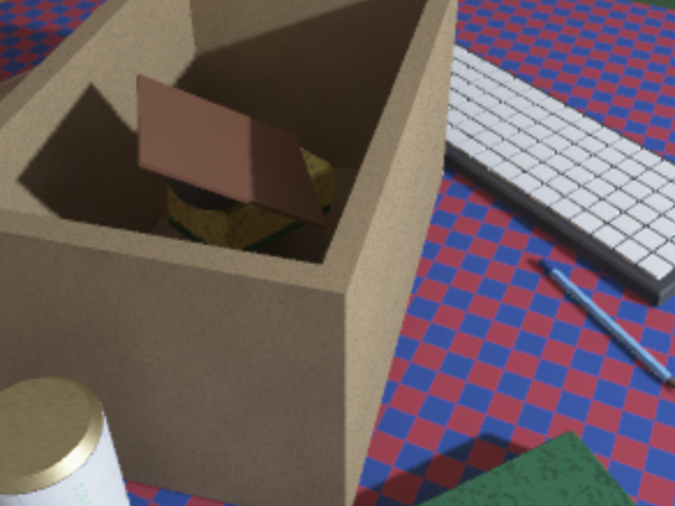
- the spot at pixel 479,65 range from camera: 30 inches
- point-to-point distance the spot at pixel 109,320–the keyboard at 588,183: 15 inches
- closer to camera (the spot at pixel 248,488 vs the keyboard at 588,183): the spot at pixel 248,488
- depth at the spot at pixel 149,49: 22 inches
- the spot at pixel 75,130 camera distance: 19 inches
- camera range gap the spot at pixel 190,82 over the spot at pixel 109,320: 10 inches
